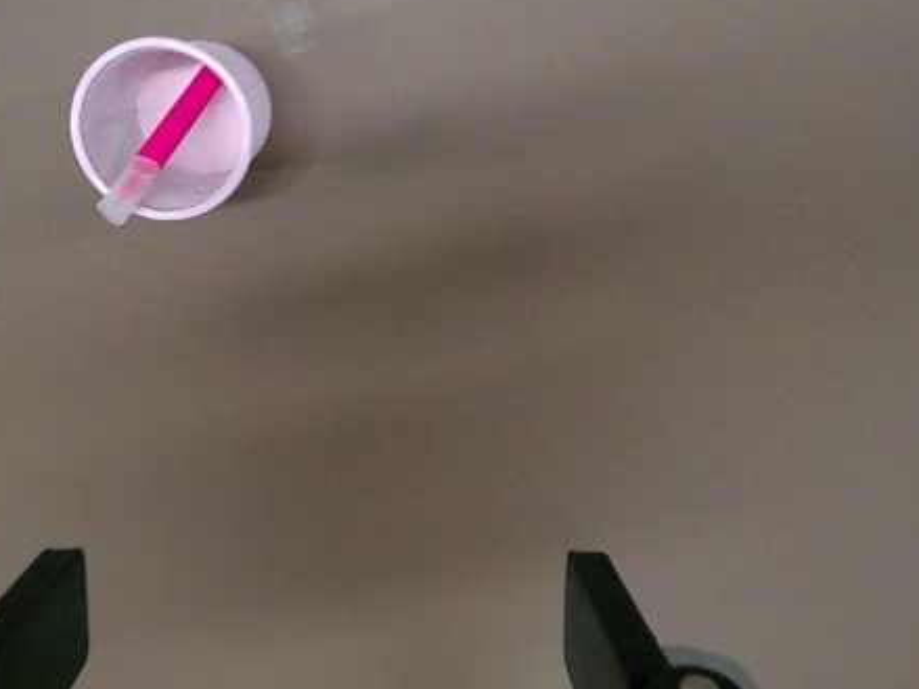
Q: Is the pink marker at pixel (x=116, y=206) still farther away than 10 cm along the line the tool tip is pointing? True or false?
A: True
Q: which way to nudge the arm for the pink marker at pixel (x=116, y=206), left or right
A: Left
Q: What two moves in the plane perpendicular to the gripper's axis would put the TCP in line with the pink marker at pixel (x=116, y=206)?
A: 11.8 cm to the left, then 6.9 cm up
